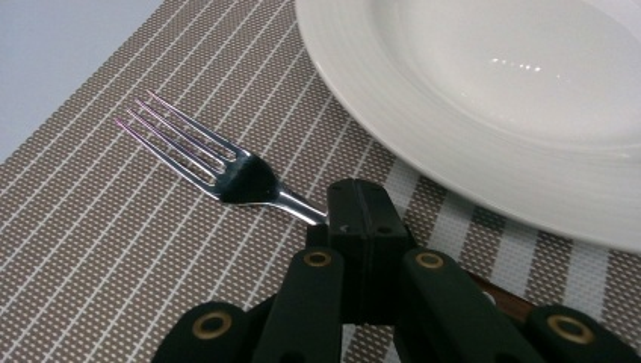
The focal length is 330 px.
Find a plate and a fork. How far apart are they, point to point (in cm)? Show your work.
Plate: at (490, 85), depth ~ 14.0 cm
Fork: at (244, 183), depth ~ 12.9 cm
Difference across the image ~ 11.1 cm
Depth difference = 14.0 - 12.9 = 1.1 cm
Straight-line distance = sqrt(difference across the image**2 + depth difference**2) = sqrt(11.1**2 + 1.1**2) = 11.2 cm
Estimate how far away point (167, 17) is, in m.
0.18
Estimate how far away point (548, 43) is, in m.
0.15
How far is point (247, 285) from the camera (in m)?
0.12
